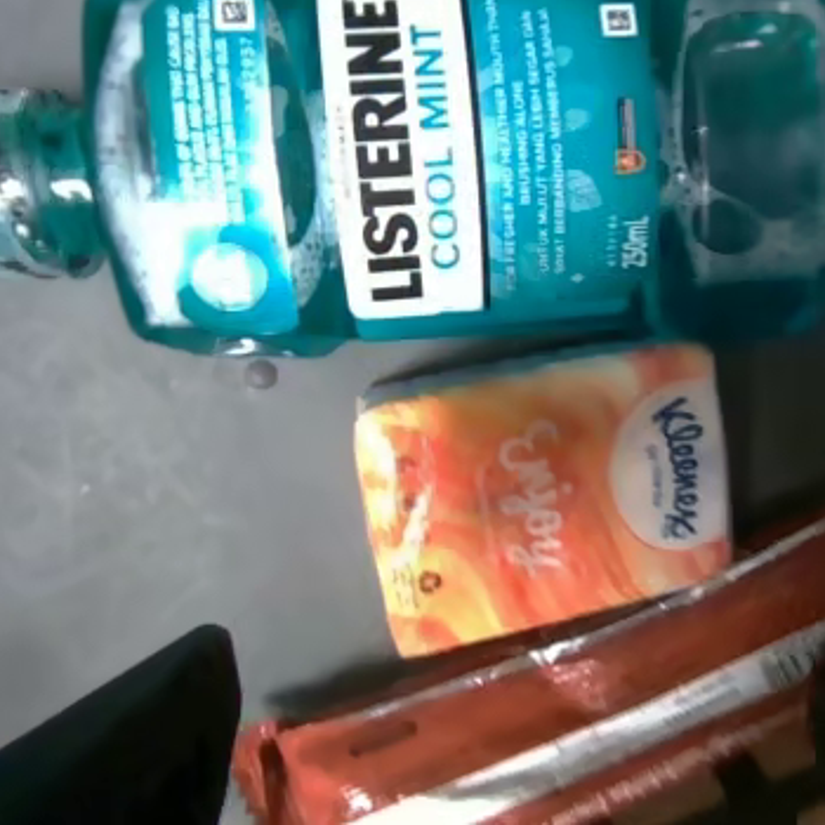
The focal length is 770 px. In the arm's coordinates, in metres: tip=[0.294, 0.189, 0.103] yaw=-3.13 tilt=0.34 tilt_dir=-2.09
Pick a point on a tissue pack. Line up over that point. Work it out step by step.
Tissue pack: pixel (550, 496)
Spot straight below the gripper: (462, 526)
Error right in the picture ≈ 0.017 m
Error up in the picture ≈ 0.006 m
Picture right, in the arm's axes = (cos(yaw), sin(yaw)) = (cos(-3.13), sin(-3.13)) = (-1.000, -0.012)
Picture up, in the arm's axes = (-sin(yaw), cos(yaw)) = (0.012, -1.000)
Move = error right * picture right + error up * picture up = 0.017 * (-1.000, -0.012) + 0.006 * (0.012, -1.000) = (-0.017, -0.006) m
Goal = tip + move = (0.294, 0.189) + (-0.017, -0.006) = (0.277, 0.183) m
Length of the move = sqrt((-0.017)^2 + (-0.006)^2) = 0.018 m
Lined up already (within 0.02 m)? 0.018 < 0.02, so yes
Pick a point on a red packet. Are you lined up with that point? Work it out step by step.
Red packet: pixel (656, 661)
Spot straight below the gripper: (462, 526)
Error right in the picture ≈ 0.041 m
Error up in the picture ≈ -0.031 m
Picture right, in the arm's axes = (cos(yaw), sin(yaw)) = (cos(-3.13), sin(-3.13)) = (-1.000, -0.012)
Picture up, in the arm's axes = (-sin(yaw), cos(yaw)) = (0.012, -1.000)
Move = error right * picture right + error up * picture up = 0.041 * (-1.000, -0.012) + (-0.031) * (0.012, -1.000) = (-0.041, 0.031) m
Goal = tip + move = (0.294, 0.189) + (-0.041, 0.031) = (0.253, 0.220) m
Length of the move = sqrt((-0.041)^2 + 0.031^2) = 0.051 m
Lined up (within 0.02 m)? 0.051 >= 0.02, so no
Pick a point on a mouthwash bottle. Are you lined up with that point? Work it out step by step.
Mouthwash bottle: pixel (465, 152)
Spot straight below the gripper: (462, 526)
Error right in the picture ≈ -0.001 m
Error up in the picture ≈ 0.069 m
Picture right, in the arm's axes = (cos(yaw), sin(yaw)) = (cos(-3.13), sin(-3.13)) = (-1.000, -0.012)
Picture up, in the arm's axes = (-sin(yaw), cos(yaw)) = (0.012, -1.000)
Move = error right * picture right + error up * picture up = -0.001 * (-1.000, -0.012) + 0.069 * (0.012, -1.000) = (0.002, -0.069) m
Goal = tip + move = (0.294, 0.189) + (0.002, -0.069) = (0.296, 0.120) m
Length of the move = sqrt(0.002^2 + (-0.069)^2) = 0.069 m
Lined up (within 0.02 m)? 0.069 >= 0.02, so no
